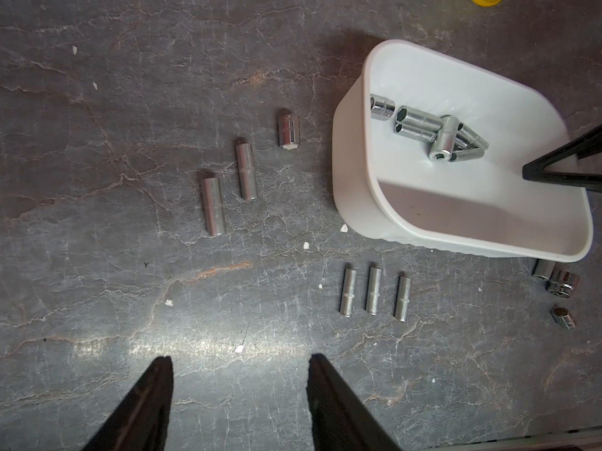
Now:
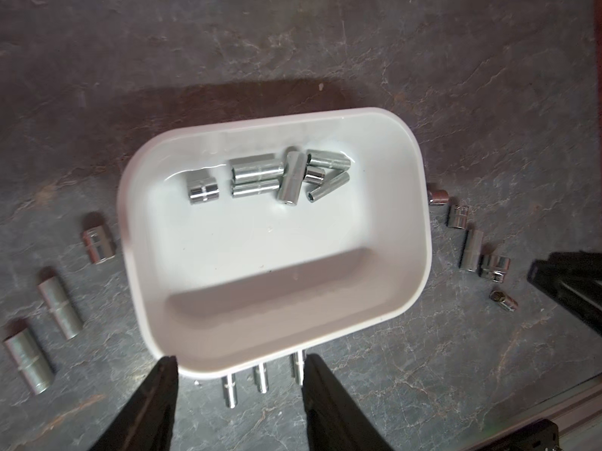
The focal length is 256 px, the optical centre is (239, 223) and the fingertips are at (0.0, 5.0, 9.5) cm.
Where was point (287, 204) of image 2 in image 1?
[440, 156]
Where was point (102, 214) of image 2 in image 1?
[292, 112]
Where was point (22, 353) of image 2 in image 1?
[215, 195]
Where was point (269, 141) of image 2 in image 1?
[435, 102]
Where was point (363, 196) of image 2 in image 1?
[489, 175]
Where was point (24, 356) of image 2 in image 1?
[215, 198]
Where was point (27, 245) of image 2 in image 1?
[233, 114]
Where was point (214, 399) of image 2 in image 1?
[330, 307]
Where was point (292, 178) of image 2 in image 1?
[451, 133]
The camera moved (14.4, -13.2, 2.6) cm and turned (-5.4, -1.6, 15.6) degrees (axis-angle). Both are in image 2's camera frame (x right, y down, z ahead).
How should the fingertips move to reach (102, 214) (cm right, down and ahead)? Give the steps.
Same point in image 1: (292, 112)
Lens distortion: small
With the camera's turn undone = (292, 112) rotated by (5.4, 1.6, -15.6) degrees = (265, 70)
Disparity in x = 265 − 102 = 163 px
Pixels from centre = 265 − 239 = 26 px
Depth = (focal length × move right − pixels from centre × move ahead) / disparity = (256 × 14.4 − 26 × 2.6) / 163 = (3686.4 − 67.6) / 163 = 3618.8 / 163 = 22.2 cm
Right of the camera = (x − centre x) × depth / focal length = (102 − 239) × 22.2 / 256 = -11.9 cm
Down from the camera = (y − centre y) × depth / focal length = (214 − 223) × 22.2 / 256 = -0.8 cm
From the fingertips = (right, down, depth) − fingertips = (-11.9, -0.8, 22.2) − (0.0, 5.0, 9.5) = (-11.9, -5.8, 12.7) cm
Would the fingertips close on that exact spot? no
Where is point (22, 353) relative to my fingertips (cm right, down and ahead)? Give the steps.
Same point in image 1: (215, 195)
Lens distortion: small
With the camera's turn undone = (215, 195) rotated by (5.4, 1.6, -15.6) degrees = (212, 177)
Disparity in x = 212 − 22 = 190 px
Pixels from centre = 212 − 239 = -27 px
Depth = (focal length × move right − pixels from centre × move ahead) / disparity = (256 × 14.4 − (-27) × 2.6) / 190 = (3686.4 − (-70.2)) / 190 = 3756.6 / 190 = 19.8 cm
Right of the camera ≈ -16.8 cm
Down from the camera ≈ 9.5 cm
From the fingertips = (right, down, depth) − fingertips = (-16.8, 9.5, 19.8) − (0.0, 5.0, 9.5) = (-16.8, 4.5, 10.3) cm
Would the fingertips close on that exact spot? no
